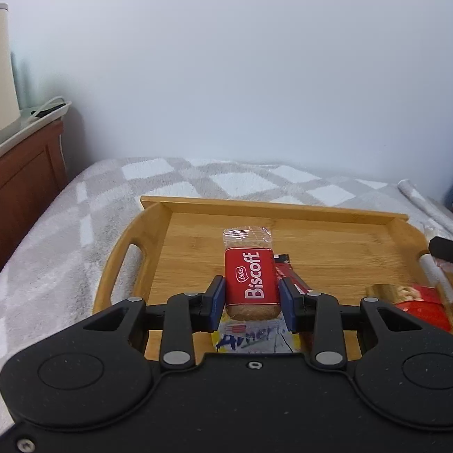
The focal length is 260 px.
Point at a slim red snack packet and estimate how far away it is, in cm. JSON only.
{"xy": [251, 283], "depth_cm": 14.9}
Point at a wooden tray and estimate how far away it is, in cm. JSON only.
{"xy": [342, 252], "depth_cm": 29.4}
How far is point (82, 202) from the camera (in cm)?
34.7
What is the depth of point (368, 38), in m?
0.370
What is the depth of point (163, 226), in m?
0.290
